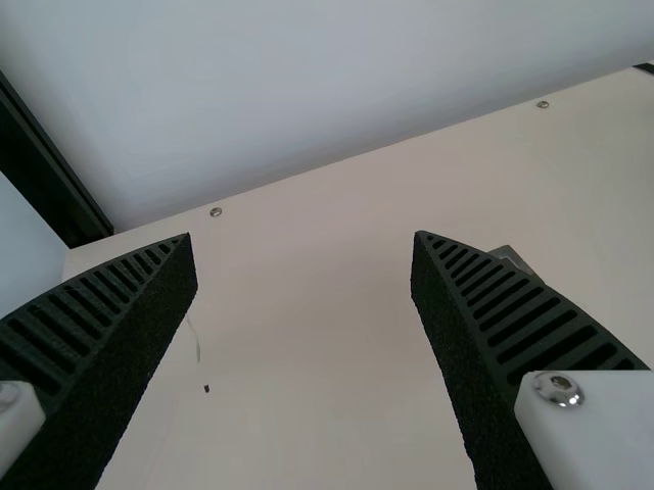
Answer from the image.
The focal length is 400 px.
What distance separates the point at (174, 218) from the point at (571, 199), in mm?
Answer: 427 mm
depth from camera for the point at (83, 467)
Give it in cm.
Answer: Around 7.7 cm.
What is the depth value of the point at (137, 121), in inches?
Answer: The depth is 16.9 in.
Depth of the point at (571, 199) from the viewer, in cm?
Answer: 40.2 cm from the camera.
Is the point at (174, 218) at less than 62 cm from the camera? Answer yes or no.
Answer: Yes
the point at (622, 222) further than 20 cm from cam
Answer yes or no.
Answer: Yes
